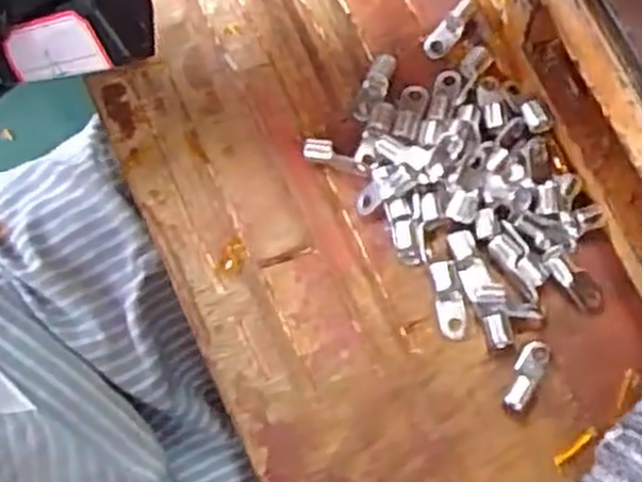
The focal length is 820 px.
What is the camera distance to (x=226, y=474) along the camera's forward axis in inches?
20.75

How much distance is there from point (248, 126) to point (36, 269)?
171 millimetres

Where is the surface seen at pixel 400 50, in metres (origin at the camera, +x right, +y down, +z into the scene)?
(0.038, -0.091, 0.391)

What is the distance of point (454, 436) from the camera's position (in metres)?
0.33

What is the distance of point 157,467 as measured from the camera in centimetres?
46.4

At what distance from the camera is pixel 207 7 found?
408 mm

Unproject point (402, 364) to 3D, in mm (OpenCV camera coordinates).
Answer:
(35, 52, 345)

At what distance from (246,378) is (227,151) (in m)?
0.10

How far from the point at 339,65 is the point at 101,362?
0.714 feet

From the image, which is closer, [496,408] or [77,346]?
[496,408]

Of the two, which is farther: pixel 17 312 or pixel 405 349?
pixel 17 312

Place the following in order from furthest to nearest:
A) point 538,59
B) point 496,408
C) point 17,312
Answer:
point 17,312 > point 538,59 > point 496,408

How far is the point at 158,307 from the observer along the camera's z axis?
482mm

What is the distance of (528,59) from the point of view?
0.37m

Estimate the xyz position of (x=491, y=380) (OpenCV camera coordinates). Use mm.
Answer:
(71, 58, 340)

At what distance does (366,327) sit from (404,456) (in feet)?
0.18

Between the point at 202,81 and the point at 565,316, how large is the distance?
19.9 centimetres

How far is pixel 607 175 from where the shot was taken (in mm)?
349

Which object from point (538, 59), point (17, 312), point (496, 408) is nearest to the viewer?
point (496, 408)

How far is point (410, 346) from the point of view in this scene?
13.66 inches

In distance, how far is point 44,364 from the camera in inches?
18.28

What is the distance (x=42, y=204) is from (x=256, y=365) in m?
0.21

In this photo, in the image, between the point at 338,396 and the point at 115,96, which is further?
the point at 115,96
